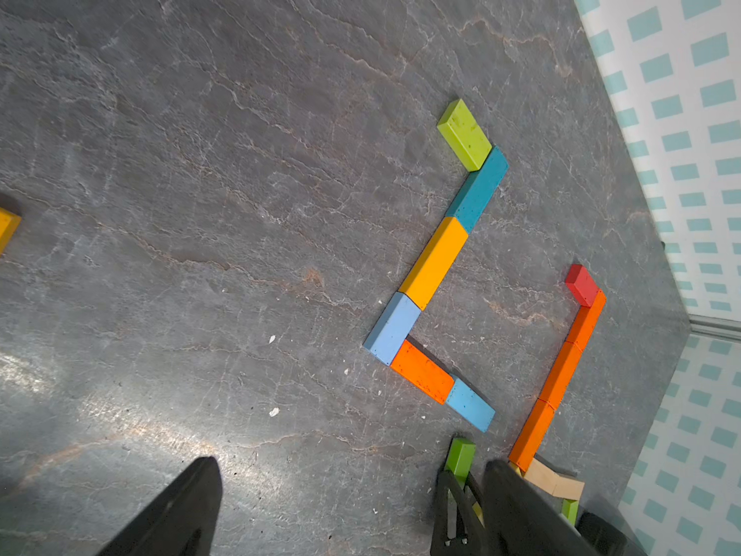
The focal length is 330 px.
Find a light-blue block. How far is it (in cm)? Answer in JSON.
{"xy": [396, 322], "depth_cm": 31.3}
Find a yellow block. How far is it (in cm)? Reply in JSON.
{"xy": [442, 249], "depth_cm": 33.0}
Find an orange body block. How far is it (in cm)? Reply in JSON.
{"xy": [412, 363], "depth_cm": 33.1}
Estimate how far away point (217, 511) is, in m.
0.098
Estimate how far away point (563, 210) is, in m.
0.444
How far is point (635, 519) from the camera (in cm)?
66.8
